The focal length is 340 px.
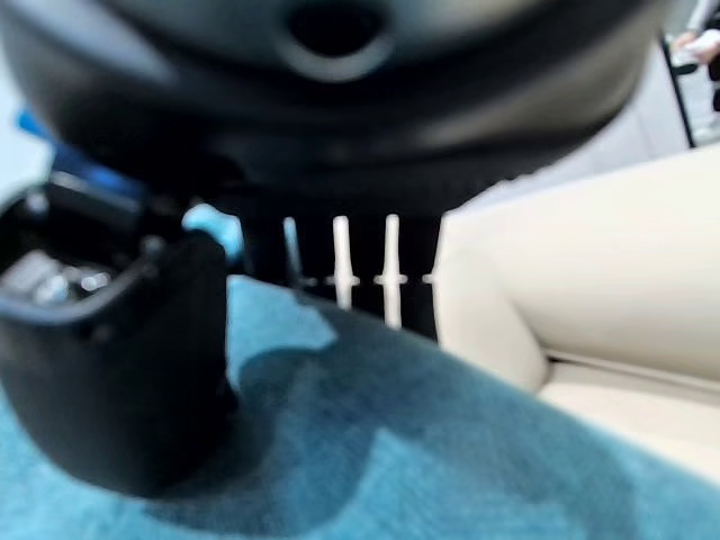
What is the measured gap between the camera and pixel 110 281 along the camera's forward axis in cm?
4.8

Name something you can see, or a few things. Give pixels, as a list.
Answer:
- fabric (394, 451)

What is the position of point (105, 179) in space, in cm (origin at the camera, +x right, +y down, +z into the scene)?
(-4.1, -1.6, 5.4)

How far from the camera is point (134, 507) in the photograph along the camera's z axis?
2.53 inches

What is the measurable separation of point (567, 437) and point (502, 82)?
89 mm

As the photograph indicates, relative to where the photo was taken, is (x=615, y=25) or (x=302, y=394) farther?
(x=302, y=394)

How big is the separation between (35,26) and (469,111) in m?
0.06

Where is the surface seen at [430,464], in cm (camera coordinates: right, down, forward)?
(1.7, 4.4, 8.2)

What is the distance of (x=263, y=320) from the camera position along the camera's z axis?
0.281ft

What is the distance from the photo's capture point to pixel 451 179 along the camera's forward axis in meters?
0.06

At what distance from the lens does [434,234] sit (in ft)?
0.35

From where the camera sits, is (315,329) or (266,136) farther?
(315,329)

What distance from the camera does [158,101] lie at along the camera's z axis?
0.04m

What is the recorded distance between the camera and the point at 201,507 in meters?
0.06

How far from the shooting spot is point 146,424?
0.06 metres

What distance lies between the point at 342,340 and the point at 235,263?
0.06m

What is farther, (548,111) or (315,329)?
(315,329)

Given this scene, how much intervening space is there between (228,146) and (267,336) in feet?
0.15
